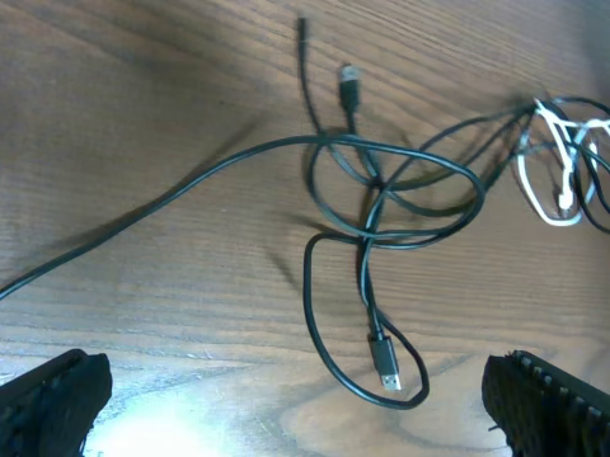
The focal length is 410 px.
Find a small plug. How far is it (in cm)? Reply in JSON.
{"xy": [383, 354], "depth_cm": 30.2}
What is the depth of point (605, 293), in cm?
43.2
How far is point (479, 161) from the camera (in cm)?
36.8
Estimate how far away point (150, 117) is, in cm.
25.1
